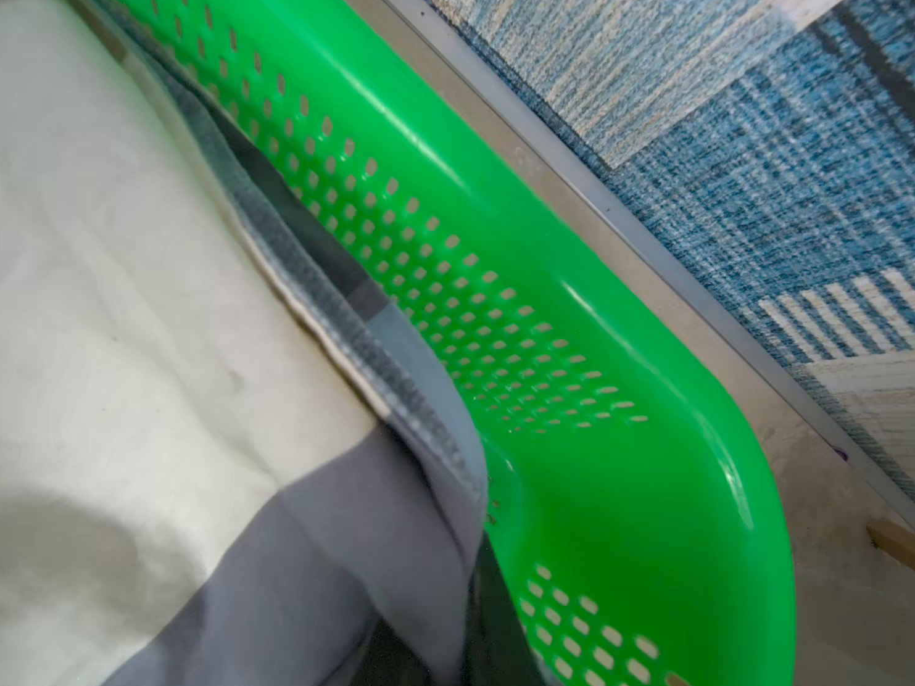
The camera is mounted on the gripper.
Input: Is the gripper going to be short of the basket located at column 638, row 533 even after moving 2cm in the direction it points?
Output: Yes
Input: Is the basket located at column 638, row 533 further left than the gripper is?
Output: No
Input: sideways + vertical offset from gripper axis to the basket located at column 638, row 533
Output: Right: 6.8cm; down: 4.1cm
